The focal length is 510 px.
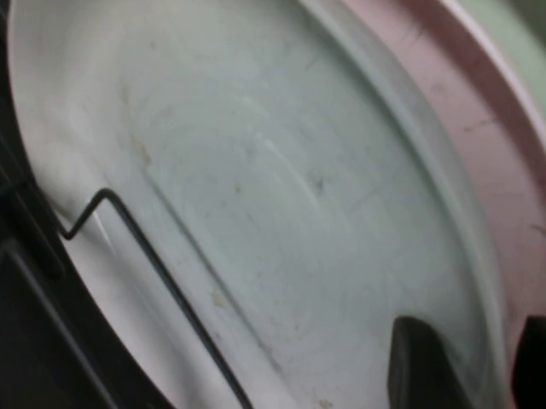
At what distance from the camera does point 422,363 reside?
3.57 inches

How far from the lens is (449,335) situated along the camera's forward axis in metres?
0.125

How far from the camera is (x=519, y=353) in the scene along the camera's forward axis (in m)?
0.112

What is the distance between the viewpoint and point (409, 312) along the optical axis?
12.8 centimetres

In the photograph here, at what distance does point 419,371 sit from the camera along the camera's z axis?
8.8 cm

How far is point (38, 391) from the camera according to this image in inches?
8.80

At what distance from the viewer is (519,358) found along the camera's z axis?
0.367 ft

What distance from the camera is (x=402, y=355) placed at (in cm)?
9.9
